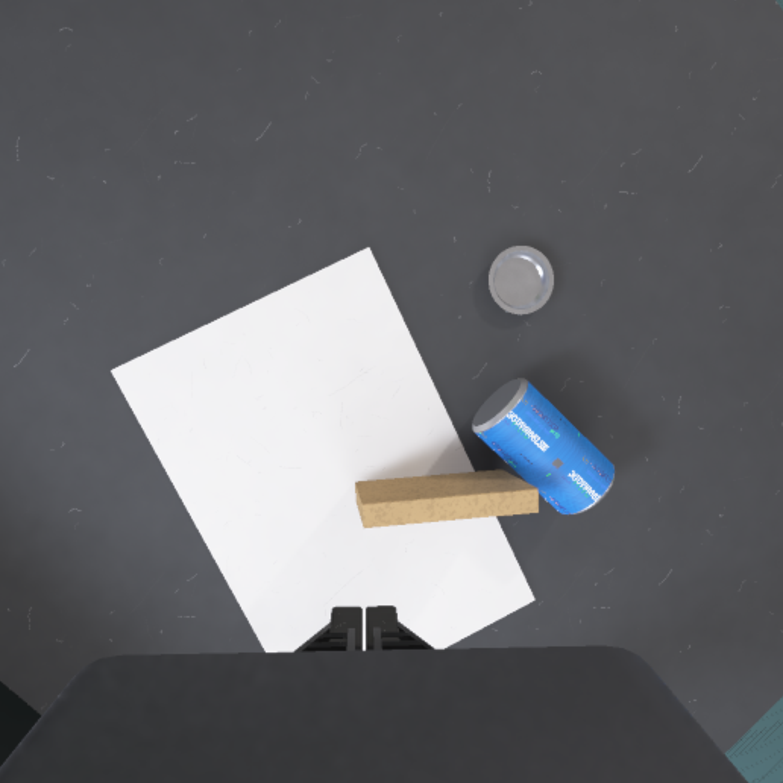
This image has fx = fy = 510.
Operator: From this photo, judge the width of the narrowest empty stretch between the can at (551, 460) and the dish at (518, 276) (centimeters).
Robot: 6.3 cm
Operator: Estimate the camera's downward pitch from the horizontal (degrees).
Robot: 82°
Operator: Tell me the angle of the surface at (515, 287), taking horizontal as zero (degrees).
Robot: 0°
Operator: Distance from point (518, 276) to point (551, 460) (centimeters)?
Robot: 17.8 cm
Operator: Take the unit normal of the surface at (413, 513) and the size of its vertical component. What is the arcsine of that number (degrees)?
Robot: 90°
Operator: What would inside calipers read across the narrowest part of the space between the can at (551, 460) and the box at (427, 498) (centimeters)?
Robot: 0.5 cm
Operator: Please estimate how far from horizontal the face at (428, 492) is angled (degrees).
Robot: 89°
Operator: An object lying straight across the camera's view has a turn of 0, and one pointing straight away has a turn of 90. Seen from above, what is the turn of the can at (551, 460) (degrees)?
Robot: 43°
